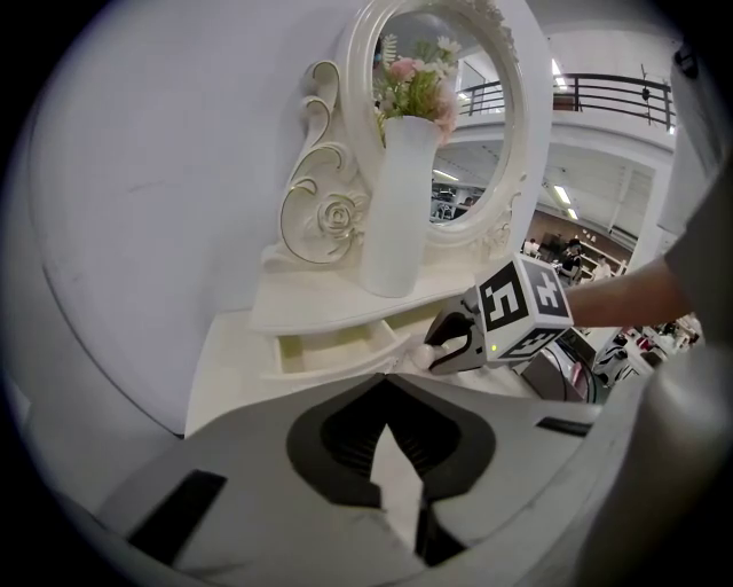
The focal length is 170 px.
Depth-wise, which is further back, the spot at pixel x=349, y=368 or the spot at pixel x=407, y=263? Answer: the spot at pixel x=407, y=263
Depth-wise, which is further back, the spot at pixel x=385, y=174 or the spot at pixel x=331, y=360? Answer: the spot at pixel x=331, y=360
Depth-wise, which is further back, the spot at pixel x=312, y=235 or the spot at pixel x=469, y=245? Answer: the spot at pixel x=469, y=245
